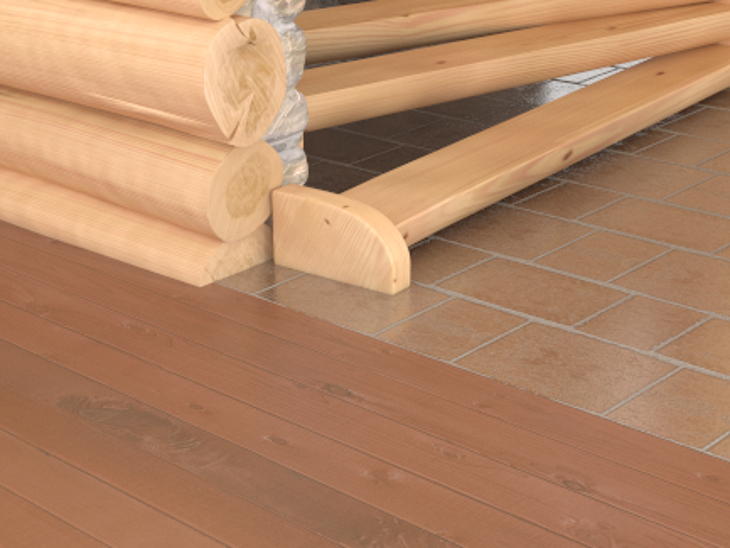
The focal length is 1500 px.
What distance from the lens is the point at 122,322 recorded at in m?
4.75

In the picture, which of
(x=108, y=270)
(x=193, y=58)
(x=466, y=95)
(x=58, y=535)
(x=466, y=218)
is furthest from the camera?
(x=466, y=95)

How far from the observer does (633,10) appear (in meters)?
6.93

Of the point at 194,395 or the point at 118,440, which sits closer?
the point at 118,440

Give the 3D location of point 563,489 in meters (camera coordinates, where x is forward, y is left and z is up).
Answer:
(3.76, -0.49, -0.54)

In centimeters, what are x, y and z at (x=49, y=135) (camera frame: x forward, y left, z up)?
(547, 116, 51)

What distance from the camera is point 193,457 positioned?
3.91 metres

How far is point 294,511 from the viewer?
3657 mm

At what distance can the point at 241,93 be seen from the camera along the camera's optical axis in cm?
484

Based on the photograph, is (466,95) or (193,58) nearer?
(193,58)

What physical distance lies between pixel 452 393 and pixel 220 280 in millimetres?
1145

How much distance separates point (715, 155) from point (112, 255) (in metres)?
2.55

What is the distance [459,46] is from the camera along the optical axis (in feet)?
20.6

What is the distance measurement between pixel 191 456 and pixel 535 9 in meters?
3.32

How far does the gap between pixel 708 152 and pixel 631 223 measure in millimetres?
942

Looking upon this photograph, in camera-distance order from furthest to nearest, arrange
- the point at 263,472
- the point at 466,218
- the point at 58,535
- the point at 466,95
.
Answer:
the point at 466,95 > the point at 466,218 > the point at 263,472 > the point at 58,535

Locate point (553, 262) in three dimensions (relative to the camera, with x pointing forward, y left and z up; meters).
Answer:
(5.21, -0.64, 0.04)

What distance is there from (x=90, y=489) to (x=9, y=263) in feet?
5.61

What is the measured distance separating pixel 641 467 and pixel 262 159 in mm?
1815

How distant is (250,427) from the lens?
4075 mm

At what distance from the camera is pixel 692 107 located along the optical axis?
6971mm

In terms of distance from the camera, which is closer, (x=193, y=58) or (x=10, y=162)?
(x=193, y=58)

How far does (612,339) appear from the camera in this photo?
15.1 ft
